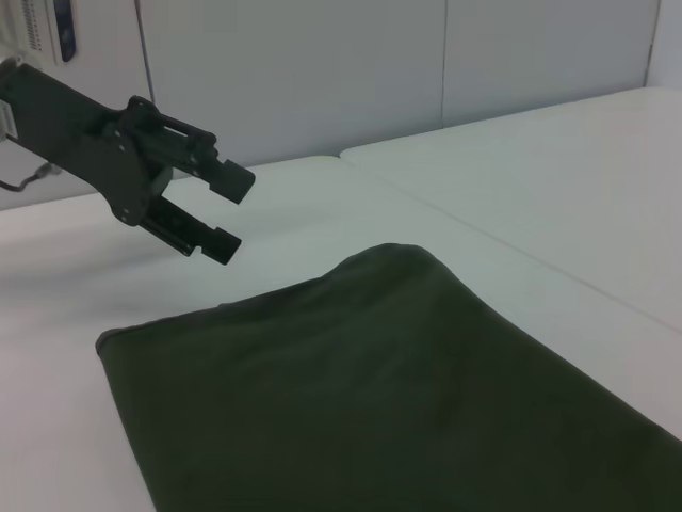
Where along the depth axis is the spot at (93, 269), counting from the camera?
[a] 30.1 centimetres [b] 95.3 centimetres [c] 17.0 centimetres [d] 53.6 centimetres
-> [d] 53.6 centimetres
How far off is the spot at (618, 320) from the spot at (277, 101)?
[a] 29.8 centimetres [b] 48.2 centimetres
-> [b] 48.2 centimetres
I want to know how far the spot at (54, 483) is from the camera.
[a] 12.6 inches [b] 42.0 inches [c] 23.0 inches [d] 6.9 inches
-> [a] 12.6 inches
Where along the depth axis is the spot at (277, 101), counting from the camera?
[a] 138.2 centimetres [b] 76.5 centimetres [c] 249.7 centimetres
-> [b] 76.5 centimetres
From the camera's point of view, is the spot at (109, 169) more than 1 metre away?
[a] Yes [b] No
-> [b] No
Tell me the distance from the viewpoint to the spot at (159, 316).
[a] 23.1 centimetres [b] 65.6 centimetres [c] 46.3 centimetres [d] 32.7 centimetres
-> [c] 46.3 centimetres
